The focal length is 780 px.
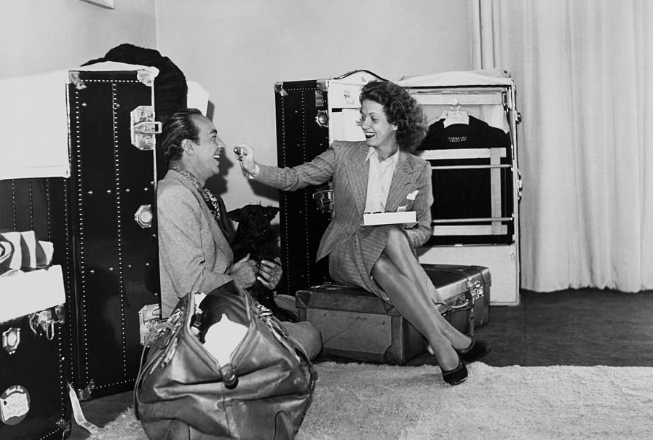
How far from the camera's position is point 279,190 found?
151 inches

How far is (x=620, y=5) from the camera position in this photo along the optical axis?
4.92 meters

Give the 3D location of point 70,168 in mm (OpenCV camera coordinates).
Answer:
(-927, -187, 2828)

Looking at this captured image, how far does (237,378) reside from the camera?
2.27m

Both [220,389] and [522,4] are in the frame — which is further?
[522,4]

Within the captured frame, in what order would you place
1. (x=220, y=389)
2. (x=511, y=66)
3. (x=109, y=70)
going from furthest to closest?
(x=511, y=66)
(x=109, y=70)
(x=220, y=389)

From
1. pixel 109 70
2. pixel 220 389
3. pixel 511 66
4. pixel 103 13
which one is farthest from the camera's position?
pixel 511 66

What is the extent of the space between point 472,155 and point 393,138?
1055 millimetres

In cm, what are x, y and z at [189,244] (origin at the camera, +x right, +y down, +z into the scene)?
(-53, 9, 302)

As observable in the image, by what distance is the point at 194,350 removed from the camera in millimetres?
2266

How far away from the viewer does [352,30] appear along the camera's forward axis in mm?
5105

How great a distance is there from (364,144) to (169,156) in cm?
96

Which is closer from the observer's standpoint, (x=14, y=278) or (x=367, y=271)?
(x=14, y=278)

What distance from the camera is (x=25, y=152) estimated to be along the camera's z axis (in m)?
2.91

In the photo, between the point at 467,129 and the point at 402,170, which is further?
the point at 467,129

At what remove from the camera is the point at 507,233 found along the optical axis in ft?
15.2

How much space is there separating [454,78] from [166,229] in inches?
90.4

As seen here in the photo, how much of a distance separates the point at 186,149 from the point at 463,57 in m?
2.54

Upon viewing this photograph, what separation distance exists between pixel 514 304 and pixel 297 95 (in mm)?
1869

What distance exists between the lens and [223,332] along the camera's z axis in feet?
7.49

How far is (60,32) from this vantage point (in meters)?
3.86

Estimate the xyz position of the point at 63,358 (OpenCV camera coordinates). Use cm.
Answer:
(-85, 45, 252)

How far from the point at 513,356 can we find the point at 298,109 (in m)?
1.58
